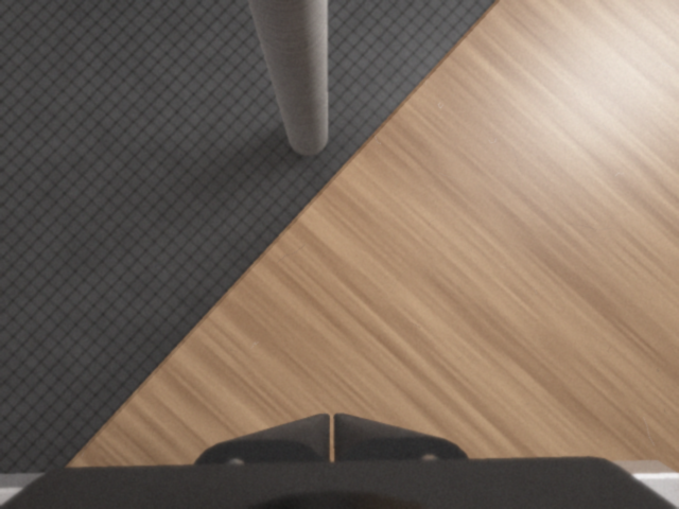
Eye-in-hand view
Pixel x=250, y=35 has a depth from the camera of 99.5 centimetres.
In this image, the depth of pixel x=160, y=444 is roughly 21.9 centimetres.
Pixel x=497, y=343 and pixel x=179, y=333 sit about 86.3 centimetres from each other.
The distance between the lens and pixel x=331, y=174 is 98.4 centimetres.
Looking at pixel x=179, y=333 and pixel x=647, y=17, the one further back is pixel x=179, y=333.
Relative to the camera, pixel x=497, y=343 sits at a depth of 22.6 centimetres.
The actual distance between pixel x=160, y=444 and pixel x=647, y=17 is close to 34.5 centimetres.
